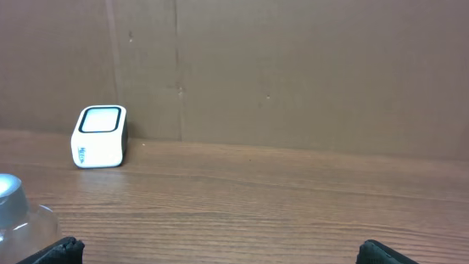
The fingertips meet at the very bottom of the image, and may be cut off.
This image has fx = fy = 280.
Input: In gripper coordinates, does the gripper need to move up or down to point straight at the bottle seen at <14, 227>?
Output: It's down.
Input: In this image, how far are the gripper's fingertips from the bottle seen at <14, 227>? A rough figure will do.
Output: Something like 16 centimetres.
